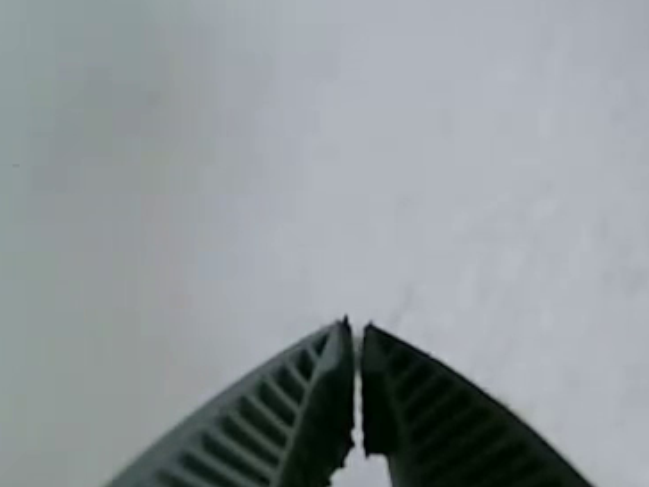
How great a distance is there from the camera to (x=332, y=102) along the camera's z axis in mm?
277

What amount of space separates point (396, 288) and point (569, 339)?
2.30 inches

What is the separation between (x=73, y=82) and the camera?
0.29 m

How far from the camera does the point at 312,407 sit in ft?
0.37

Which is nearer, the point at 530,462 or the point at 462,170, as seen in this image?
the point at 530,462

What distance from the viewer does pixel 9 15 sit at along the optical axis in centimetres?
29.9

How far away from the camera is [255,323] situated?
0.28 metres

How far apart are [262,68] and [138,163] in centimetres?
5.5

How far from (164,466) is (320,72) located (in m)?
0.20

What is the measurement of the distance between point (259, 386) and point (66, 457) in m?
0.20

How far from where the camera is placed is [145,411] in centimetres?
28.4

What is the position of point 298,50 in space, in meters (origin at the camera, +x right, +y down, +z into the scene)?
(-0.009, -0.067, 0.280)

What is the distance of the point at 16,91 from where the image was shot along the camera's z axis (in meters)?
0.30

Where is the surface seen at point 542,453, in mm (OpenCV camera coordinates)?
(26, 25, 99)

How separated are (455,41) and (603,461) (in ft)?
0.48

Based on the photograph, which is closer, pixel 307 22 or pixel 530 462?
pixel 530 462

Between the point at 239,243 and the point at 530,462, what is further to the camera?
the point at 239,243

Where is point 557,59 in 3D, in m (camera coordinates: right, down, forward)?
(0.078, -0.062, 0.265)

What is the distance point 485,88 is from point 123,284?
0.14 meters

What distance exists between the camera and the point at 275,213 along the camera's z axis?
279mm

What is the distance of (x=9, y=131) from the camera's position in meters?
0.30
